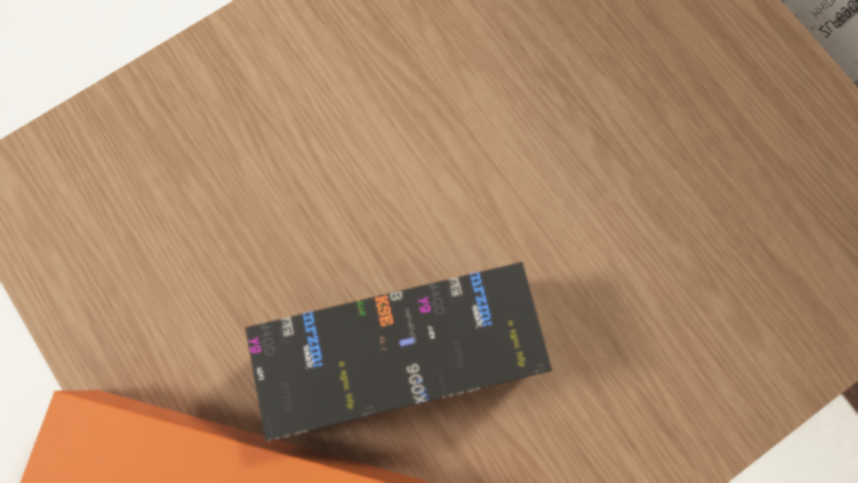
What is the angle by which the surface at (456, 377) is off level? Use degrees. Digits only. 0
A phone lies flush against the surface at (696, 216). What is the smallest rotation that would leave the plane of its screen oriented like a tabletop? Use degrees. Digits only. 0
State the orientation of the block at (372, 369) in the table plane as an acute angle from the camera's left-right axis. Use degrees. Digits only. 14
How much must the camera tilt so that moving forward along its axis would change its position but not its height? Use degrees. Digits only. 78
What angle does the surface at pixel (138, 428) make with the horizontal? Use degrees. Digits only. 0
